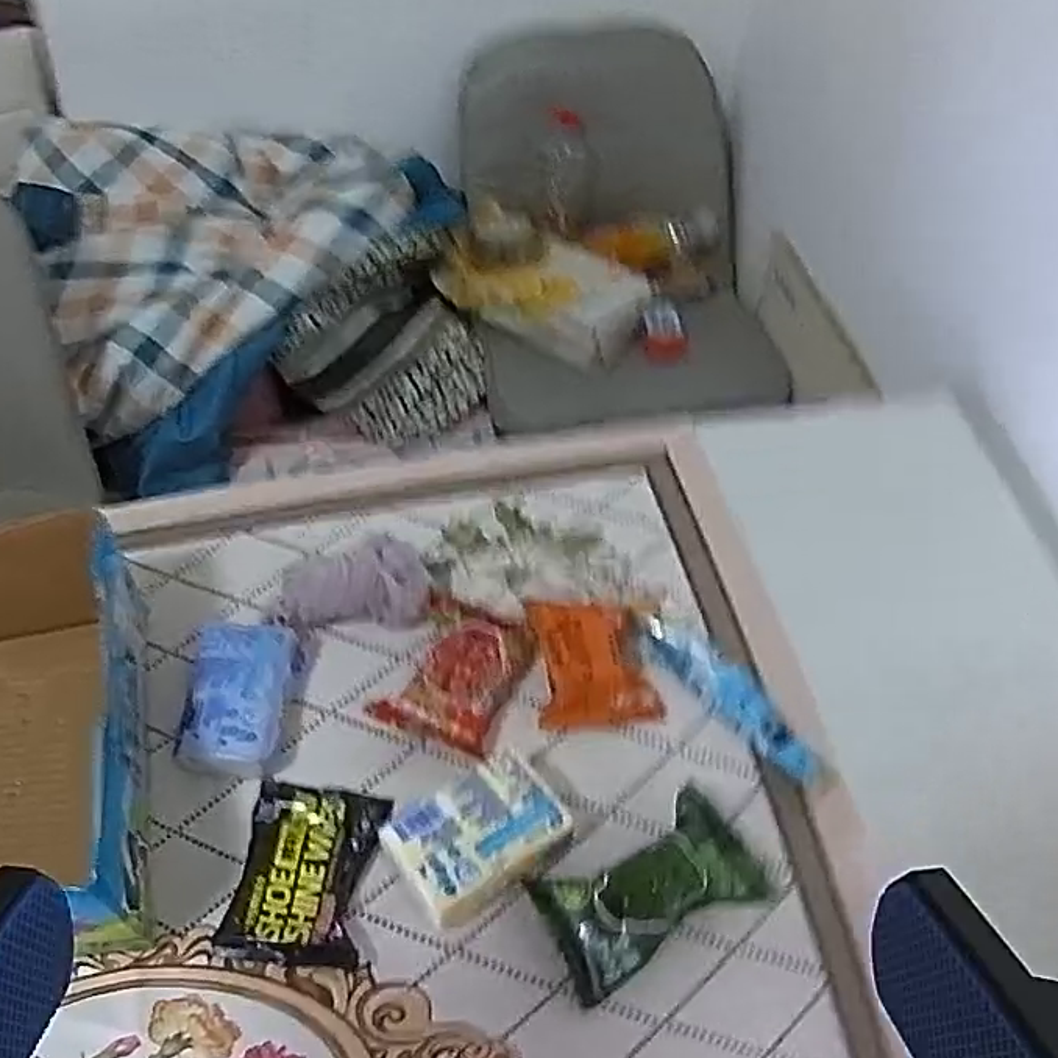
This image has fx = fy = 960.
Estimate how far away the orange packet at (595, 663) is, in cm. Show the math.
Real size ≈ 7.8 cm
Opposite edges: (586, 603), (605, 728)
Size in pixels = √((605 − 586)² + (728 − 603)²) = 126 px
Distance = focal length × real size ÷ size in pixels = 960 × 7.8 ÷ 126 = 59.4 cm
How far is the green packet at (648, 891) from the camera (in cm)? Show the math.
Real size ≈ 11.4 cm
Opposite edges: (558, 946), (737, 837)
Size in pixels = √((737 − 558)² + (946 − 837)²) = 210 px
Distance = focal length × real size ÷ size in pixels = 960 × 11.4 ÷ 210 = 52.1 cm
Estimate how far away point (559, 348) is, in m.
1.213
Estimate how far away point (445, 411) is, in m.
1.238
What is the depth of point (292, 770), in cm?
58.4
